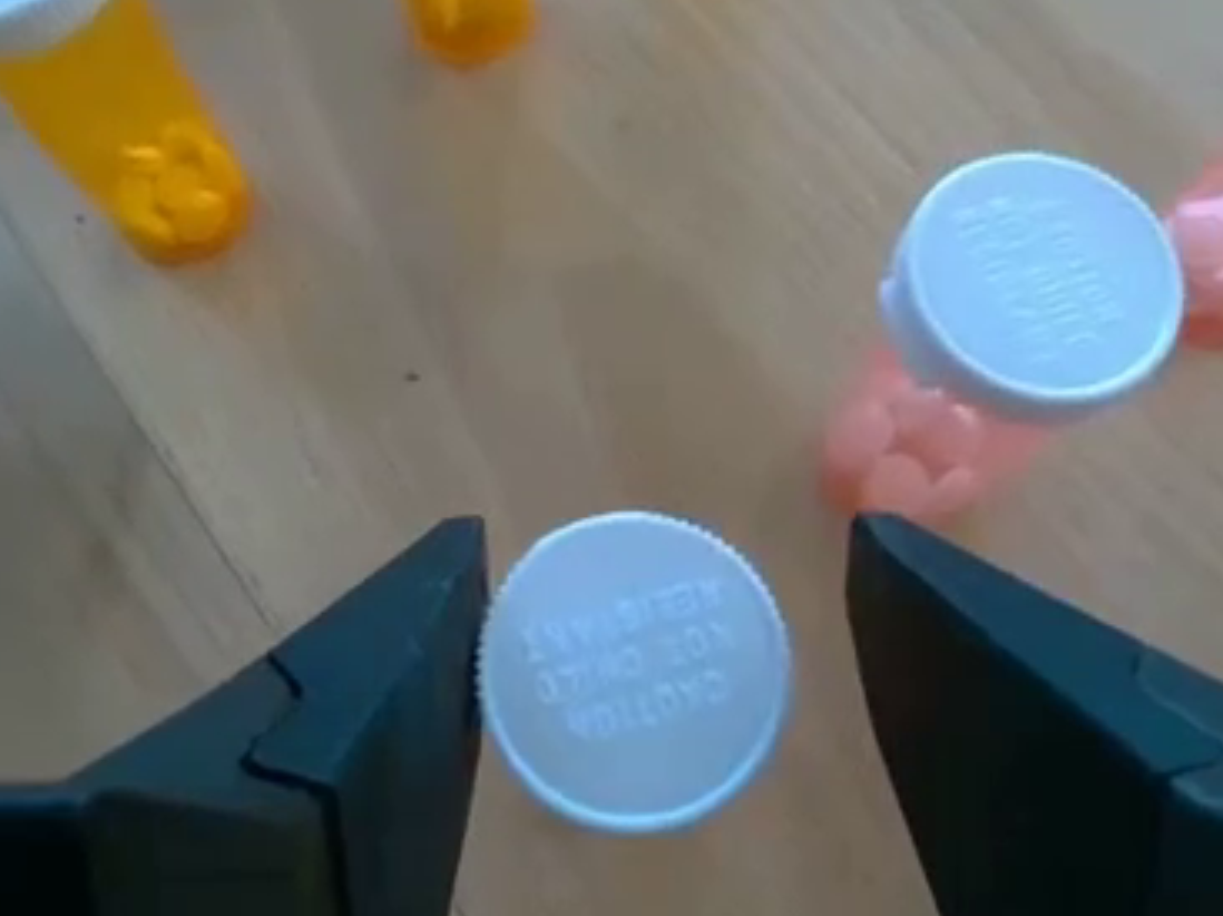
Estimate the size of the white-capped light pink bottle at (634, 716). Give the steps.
Actual size: about 2.5 cm
Edge pixels: (634, 513), (634, 830)
Apparent size = 830 - 513 = 317 px
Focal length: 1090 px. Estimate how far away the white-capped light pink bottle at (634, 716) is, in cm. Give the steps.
Depth = focal length * actual size / apparent size = 1090 * 2.5 / 317 = 8.6 cm
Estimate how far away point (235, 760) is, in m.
0.060
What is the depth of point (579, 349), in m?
0.167
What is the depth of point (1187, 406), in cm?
16.0
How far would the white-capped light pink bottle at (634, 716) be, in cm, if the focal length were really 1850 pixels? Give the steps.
Depth = focal length * actual size / apparent size = 1850 * 2.5 / 317 = 14.6 cm
